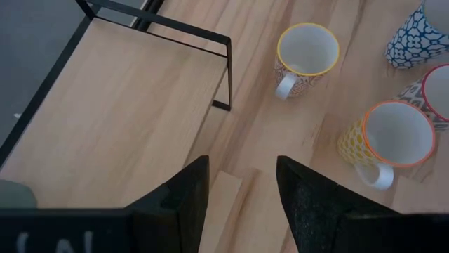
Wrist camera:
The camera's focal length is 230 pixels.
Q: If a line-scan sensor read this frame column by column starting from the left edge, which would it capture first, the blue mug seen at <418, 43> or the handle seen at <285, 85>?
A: the handle
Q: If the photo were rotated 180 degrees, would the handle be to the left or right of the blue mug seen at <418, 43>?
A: right
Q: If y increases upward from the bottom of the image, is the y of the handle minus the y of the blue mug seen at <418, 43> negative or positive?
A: negative
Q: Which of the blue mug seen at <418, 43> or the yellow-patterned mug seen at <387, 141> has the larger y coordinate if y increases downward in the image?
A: the yellow-patterned mug
